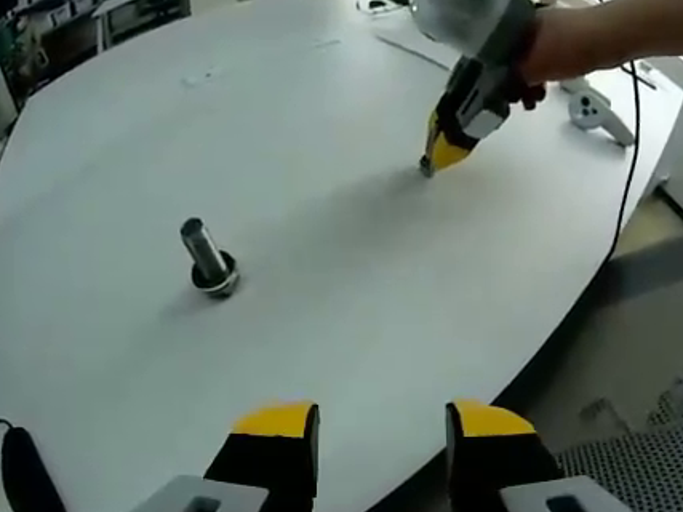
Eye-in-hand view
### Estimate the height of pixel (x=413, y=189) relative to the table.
0.0 in.

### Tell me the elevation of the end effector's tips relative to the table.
3.8 in.

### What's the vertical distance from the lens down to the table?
9.0 in.

